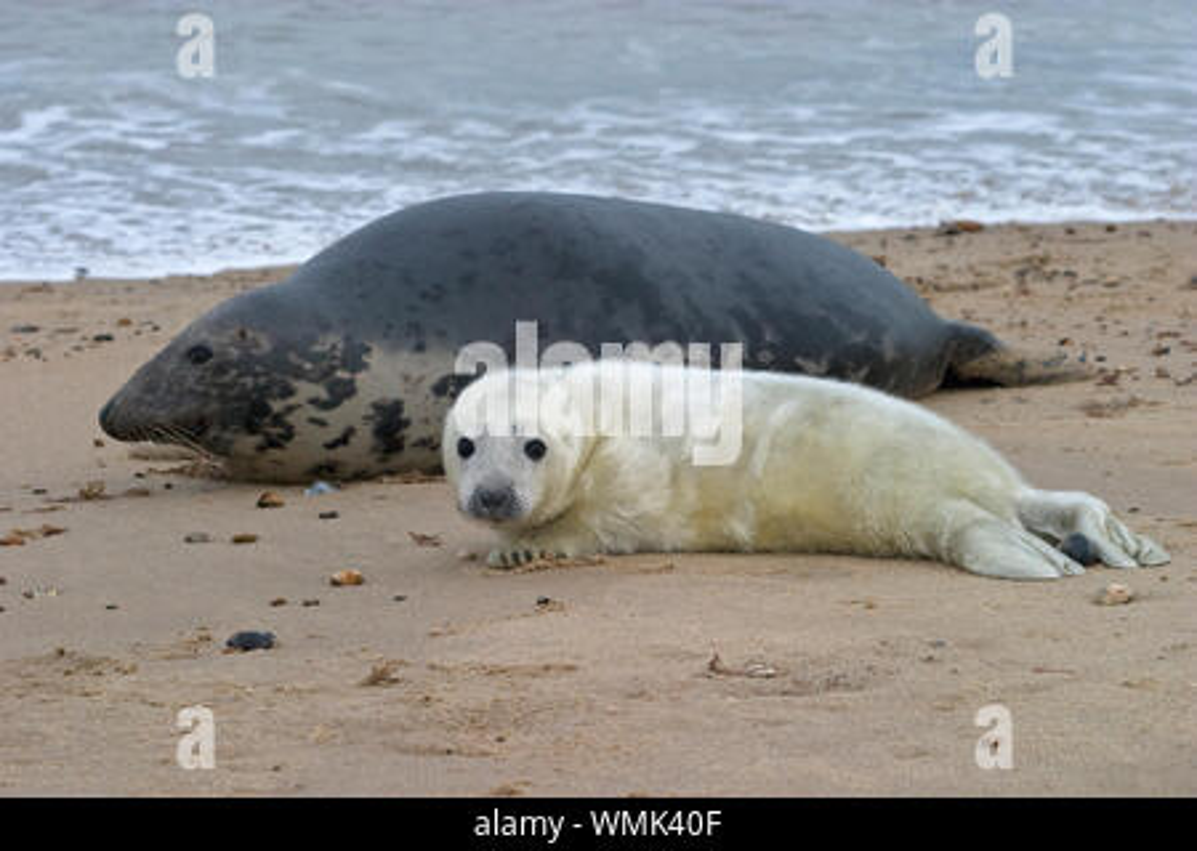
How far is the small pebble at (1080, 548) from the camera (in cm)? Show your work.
Edges: (1065, 537), (1099, 564)
Actual size ~ 8.8 cm
Size in the image = sqrt((1099 - 1065)**2 + (564 - 537)**2) = 43 px
Focal length ~ 2090 px
Depth = focal length * actual size / size in the image = 2090 * 8.8 / 43 = 427.7 cm
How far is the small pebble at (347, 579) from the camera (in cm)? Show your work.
Edges: (329, 579), (365, 579)
Actual size ~ 7.7 cm
Size in the image = 365 - 329 = 36 px
Depth = focal length * actual size / size in the image = 2090 * 7.7 / 36 = 447.0 cm
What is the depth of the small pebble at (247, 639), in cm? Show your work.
Edges: (225, 640), (275, 640)
Actual size ~ 9.1 cm
Size in the image = 275 - 225 = 50 px
Depth = focal length * actual size / size in the image = 2090 * 9.1 / 50 = 380.4 cm
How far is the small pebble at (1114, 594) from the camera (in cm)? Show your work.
Edges: (1097, 597), (1136, 595)
Actual size ~ 7.2 cm
Size in the image = sqrt((1136 - 1097)**2 + (597 - 595)**2) = 39 px
Depth = focal length * actual size / size in the image = 2090 * 7.2 / 39 = 385.8 cm
